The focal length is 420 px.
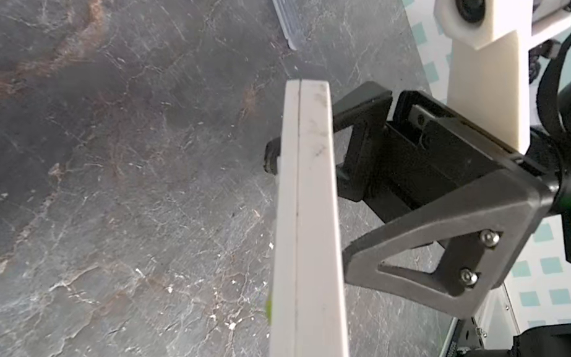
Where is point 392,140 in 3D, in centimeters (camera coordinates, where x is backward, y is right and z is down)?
(-23.8, 6.2, -1.9)

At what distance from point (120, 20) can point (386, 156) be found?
6.69 inches

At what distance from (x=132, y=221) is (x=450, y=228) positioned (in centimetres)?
16.0

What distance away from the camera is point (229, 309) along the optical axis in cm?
25.6

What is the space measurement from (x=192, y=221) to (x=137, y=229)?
3.6cm

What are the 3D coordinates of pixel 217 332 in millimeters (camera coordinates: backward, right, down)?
(-245, -41, 88)

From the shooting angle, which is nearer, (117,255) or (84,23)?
(117,255)

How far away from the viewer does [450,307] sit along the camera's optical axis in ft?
0.602

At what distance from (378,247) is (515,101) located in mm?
86

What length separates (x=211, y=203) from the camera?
0.268 meters

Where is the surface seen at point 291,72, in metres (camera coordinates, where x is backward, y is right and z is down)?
(-0.374, 0.006, -0.084)

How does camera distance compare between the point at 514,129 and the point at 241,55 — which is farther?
the point at 241,55

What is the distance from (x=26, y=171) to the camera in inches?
7.66

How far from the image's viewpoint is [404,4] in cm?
69.3

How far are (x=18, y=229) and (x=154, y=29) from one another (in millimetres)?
140

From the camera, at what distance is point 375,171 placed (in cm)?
25.2

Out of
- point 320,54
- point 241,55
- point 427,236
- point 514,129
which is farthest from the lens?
point 320,54

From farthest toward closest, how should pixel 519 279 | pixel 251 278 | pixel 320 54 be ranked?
1. pixel 519 279
2. pixel 320 54
3. pixel 251 278

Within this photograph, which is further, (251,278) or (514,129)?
(251,278)

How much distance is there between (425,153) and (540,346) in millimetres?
330

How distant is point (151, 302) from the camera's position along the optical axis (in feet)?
0.719

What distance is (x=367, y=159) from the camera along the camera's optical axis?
0.246 m

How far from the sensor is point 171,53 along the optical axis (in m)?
0.276
